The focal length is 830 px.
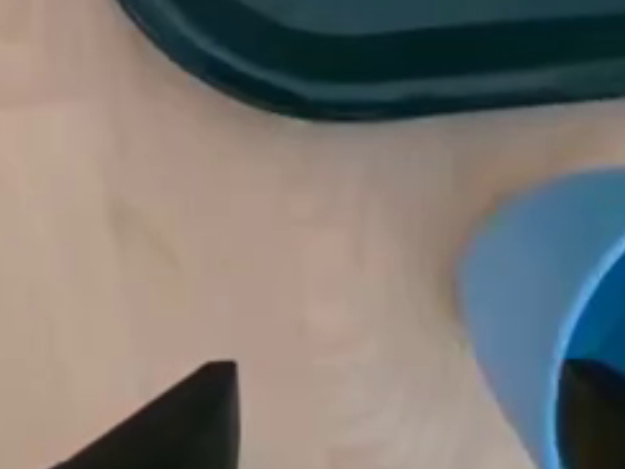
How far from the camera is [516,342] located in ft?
0.511

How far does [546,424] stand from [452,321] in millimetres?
88

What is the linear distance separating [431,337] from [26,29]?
0.129 metres

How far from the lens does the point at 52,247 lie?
211 mm

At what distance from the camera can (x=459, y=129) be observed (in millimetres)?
214

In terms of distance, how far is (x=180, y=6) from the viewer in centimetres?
18.4

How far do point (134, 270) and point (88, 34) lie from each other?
59 mm

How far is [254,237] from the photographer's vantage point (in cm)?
21.4

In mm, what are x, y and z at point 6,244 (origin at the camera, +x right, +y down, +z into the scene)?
(-77, 3, 209)

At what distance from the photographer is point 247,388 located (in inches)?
8.68

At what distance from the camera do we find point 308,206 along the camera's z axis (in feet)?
0.703

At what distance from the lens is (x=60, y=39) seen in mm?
203

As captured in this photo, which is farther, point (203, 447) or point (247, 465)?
point (247, 465)

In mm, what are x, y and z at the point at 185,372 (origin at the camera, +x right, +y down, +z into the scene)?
(-33, 37, 219)

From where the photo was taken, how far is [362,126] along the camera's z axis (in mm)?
212

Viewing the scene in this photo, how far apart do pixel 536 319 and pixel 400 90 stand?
68 mm

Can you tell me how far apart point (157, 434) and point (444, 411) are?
15.7 cm

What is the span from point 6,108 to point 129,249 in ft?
0.149

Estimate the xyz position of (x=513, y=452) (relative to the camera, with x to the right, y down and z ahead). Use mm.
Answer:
(56, 61, 230)

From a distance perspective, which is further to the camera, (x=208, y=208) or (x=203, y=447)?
(x=208, y=208)
